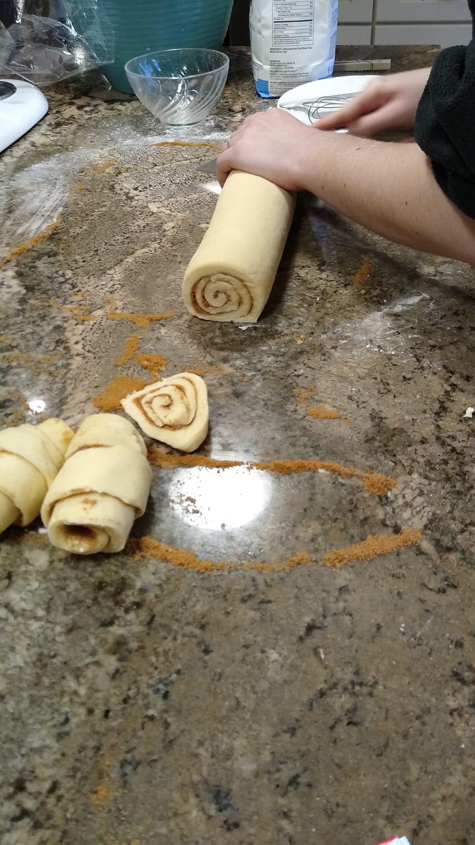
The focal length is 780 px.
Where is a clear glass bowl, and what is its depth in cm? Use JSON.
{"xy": [178, 83], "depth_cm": 105.5}
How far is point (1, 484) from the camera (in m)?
0.59
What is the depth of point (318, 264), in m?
0.82
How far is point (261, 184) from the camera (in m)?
0.81
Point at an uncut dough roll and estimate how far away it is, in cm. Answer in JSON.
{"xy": [240, 250], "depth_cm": 73.3}
